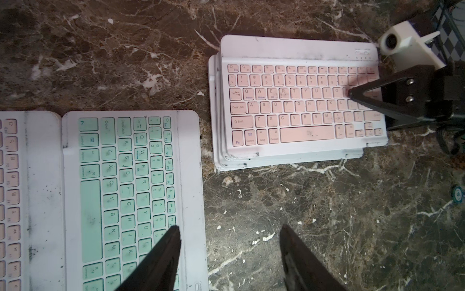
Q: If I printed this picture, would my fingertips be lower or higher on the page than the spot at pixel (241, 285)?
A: higher
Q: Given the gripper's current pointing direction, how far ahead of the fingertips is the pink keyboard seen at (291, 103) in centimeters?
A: 16.4
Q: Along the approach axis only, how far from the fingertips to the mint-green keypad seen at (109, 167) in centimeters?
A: 9.5
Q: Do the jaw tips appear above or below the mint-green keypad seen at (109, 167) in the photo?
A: below
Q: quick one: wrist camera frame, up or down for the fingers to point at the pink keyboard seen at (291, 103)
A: up
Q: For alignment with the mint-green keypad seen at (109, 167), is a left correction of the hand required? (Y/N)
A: Y
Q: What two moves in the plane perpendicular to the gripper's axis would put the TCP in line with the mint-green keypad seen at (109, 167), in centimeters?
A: 13.9 left, then 2.3 down
